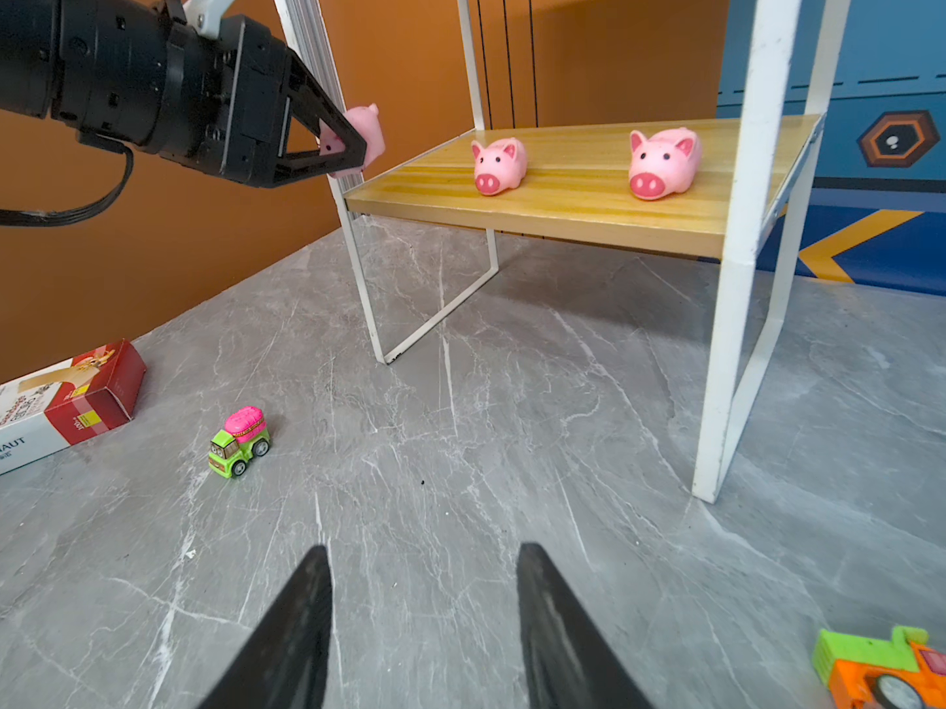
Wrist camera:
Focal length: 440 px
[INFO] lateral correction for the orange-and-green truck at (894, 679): right
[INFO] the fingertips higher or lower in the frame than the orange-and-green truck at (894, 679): higher
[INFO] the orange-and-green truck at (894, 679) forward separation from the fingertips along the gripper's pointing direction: 27 millimeters
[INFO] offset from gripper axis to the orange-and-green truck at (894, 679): 180 millimeters to the right and 103 millimeters down
